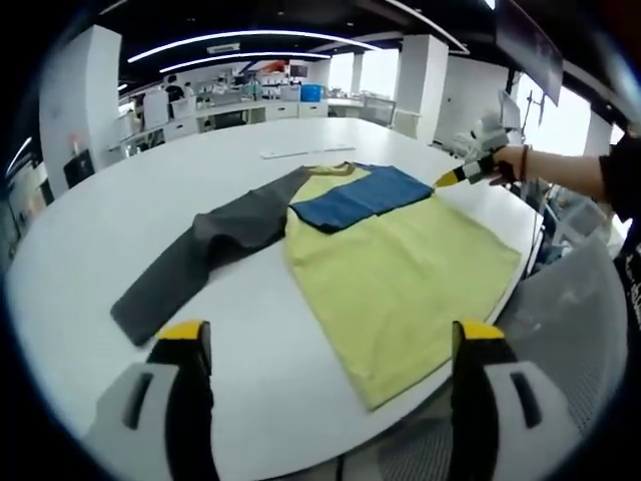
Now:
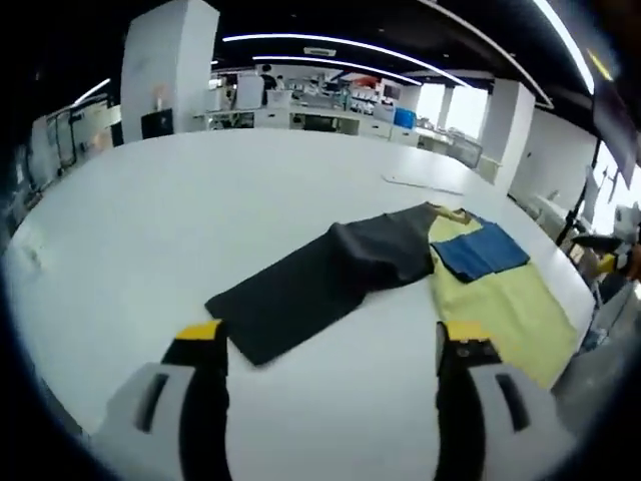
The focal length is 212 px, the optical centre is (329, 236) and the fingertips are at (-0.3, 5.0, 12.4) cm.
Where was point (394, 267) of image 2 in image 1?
[233, 237]
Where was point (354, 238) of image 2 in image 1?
[211, 223]
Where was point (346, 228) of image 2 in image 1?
[206, 216]
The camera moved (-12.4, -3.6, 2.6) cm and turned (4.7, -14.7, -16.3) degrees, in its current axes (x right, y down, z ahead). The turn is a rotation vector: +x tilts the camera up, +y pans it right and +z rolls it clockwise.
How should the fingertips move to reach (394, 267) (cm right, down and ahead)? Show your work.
Match in image 1: (233, 237)
Lens distortion: too large to triangulate
Depth ≈ 23.2 cm
Right of the camera ≈ 7.4 cm
Down from the camera ≈ 3.5 cm
Offset = (right, down, depth) − fingertips = (7.4, 3.5, 23.2) − (-0.3, 5.0, 12.4) = (7.7, -1.5, 10.8) cm
Between the fingers? no
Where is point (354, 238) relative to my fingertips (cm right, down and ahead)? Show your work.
Match in image 1: (211, 223)
Lens distortion: too large to triangulate
Depth ≈ 28.9 cm
Right of the camera = (x − centre x) × depth / focal length = (354 − 329) × 28.9 / 212 = 3.4 cm
Down from the camera = (y − centre y) × depth / focal length = (238 − 236) × 28.9 / 212 = 0.3 cm
Offset = (right, down, depth) − fingertips = (3.4, 0.3, 28.9) − (-0.3, 5.0, 12.4) = (3.7, -4.7, 16.5) cm
Between the fingers? no
